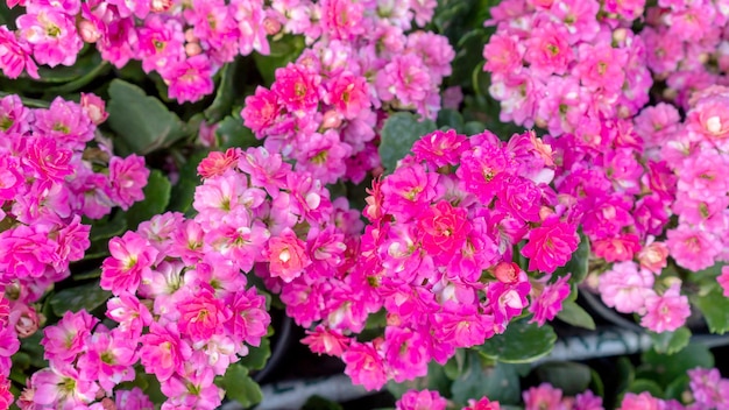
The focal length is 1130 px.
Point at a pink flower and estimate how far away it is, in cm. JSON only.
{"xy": [127, 263], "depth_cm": 35.8}
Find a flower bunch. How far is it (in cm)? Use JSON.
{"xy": [452, 254], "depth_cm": 33.7}
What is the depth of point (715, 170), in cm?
40.3
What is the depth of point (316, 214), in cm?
36.9
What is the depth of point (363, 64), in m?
0.426
